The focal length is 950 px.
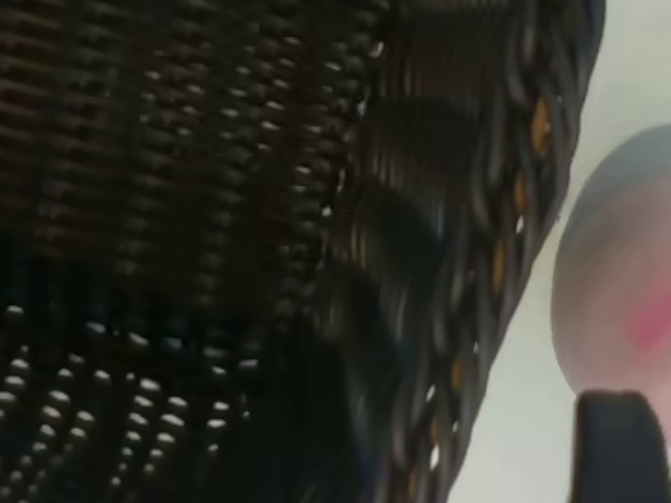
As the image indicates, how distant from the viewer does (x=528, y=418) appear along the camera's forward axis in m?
0.286

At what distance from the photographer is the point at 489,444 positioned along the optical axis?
0.290m

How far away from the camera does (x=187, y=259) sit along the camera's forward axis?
0.921ft

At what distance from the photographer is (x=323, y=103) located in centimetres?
26.6

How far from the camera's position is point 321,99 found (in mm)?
266

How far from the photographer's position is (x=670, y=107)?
260 millimetres

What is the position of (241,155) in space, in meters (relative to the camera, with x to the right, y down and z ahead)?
(-0.026, -0.027, 0.271)

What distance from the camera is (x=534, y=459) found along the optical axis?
289 mm

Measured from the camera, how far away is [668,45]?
0.840 ft

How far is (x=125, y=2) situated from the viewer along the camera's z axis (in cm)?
26.8
